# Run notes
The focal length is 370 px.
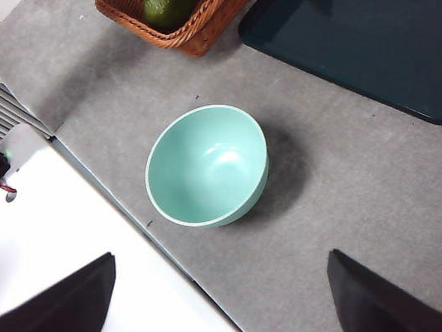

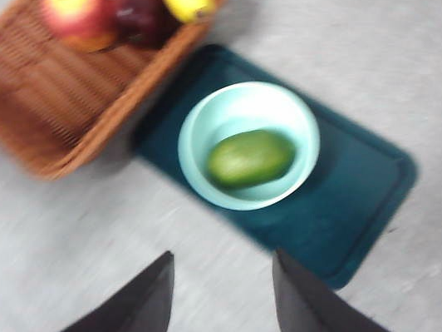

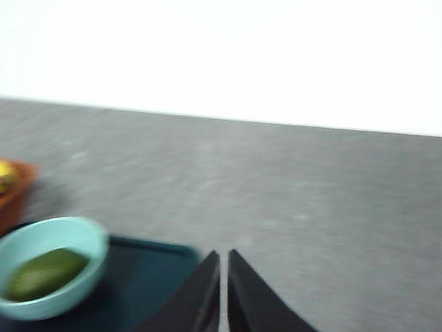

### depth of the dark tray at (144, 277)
42.5 centimeters

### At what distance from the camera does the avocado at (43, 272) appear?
36.9 centimeters

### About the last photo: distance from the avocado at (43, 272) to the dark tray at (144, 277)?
10.7 centimeters

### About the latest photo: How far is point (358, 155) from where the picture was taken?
62.7 centimeters

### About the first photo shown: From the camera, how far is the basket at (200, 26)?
40.3 centimeters

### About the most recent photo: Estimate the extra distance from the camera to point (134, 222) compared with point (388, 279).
10.0 centimeters

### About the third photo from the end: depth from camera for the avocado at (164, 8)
46.1 centimeters

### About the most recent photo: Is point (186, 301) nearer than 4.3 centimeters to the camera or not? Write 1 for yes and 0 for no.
0

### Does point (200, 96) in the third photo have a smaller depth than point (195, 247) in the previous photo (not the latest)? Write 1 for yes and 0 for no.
0

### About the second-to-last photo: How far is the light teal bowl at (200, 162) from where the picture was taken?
36.0 centimeters

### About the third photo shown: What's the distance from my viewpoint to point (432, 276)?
41.0 centimeters

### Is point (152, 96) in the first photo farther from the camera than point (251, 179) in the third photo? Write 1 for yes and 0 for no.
0

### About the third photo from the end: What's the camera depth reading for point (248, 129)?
34.9 centimeters

